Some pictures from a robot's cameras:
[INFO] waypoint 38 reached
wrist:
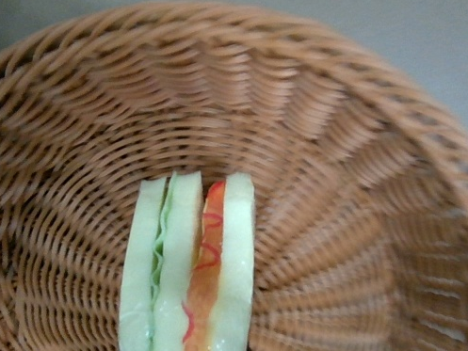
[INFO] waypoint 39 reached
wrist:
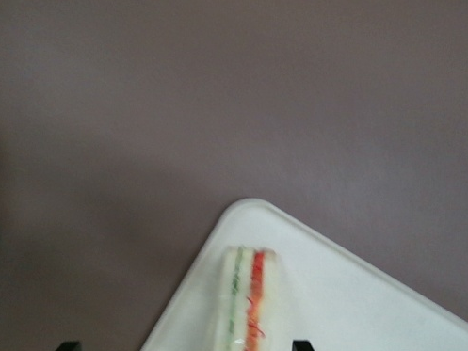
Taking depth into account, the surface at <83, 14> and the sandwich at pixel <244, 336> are 13.3 inches apart.
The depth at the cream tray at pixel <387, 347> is 14.0 inches.
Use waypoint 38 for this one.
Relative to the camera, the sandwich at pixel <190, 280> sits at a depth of 5.1 inches.
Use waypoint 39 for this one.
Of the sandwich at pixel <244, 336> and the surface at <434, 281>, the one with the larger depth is the surface at <434, 281>.
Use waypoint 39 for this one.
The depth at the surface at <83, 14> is 14.5 inches.
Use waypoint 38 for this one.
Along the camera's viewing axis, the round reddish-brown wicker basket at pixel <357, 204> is 7.0 inches out.
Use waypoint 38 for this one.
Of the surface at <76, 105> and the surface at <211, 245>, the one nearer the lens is the surface at <211, 245>.
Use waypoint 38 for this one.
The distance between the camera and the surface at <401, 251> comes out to 7.0 inches.
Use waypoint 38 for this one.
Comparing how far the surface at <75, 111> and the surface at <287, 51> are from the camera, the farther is the surface at <75, 111>.
